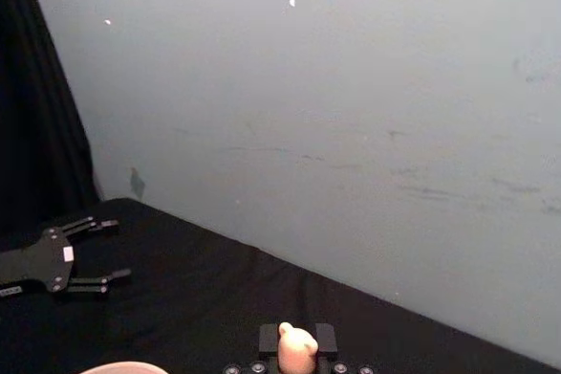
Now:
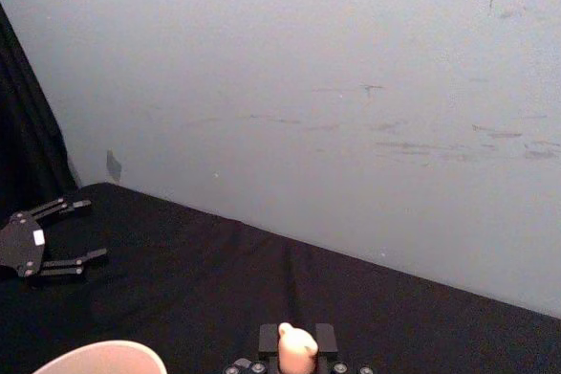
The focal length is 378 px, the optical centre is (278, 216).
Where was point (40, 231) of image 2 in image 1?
[70, 248]
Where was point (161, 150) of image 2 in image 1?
[186, 173]
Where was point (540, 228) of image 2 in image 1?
[556, 281]
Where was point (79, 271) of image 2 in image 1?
[104, 289]
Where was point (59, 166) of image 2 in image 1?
[85, 179]
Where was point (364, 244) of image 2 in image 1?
[379, 281]
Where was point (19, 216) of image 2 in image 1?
[51, 232]
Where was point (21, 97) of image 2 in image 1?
[56, 112]
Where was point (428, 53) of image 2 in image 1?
[453, 106]
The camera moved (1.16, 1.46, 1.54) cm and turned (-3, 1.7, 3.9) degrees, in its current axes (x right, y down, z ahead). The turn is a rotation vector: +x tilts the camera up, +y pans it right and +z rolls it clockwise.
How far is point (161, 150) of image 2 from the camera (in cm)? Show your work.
In image 1: (186, 173)
Lens distortion: small
Without the rotation = (186, 173) rotated by (3, -1.7, -3.9) degrees = (170, 159)
Shift in x = 170 − 161 = 9 px, too small to triangulate
Depth ≈ 67.7 cm
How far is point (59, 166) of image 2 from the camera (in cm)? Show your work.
In image 1: (85, 179)
Lens distortion: small
Without the rotation = (85, 179) rotated by (3, -1.7, -3.9) degrees = (67, 172)
Shift in x = 67 − 59 = 8 px, too small to triangulate
Depth ≈ 93.3 cm
